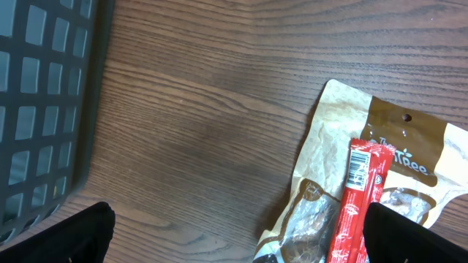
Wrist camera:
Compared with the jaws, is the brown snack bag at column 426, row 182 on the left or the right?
Right
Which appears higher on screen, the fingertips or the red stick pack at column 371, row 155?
The red stick pack at column 371, row 155
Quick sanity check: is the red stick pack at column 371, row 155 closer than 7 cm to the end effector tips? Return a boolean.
False
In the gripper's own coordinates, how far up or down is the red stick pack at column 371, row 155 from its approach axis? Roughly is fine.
Down: 3 cm
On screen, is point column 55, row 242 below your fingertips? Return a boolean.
True
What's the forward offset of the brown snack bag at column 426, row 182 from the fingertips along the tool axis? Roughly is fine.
9 cm
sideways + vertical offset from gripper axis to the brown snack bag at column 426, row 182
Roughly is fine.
Right: 17 cm / down: 6 cm
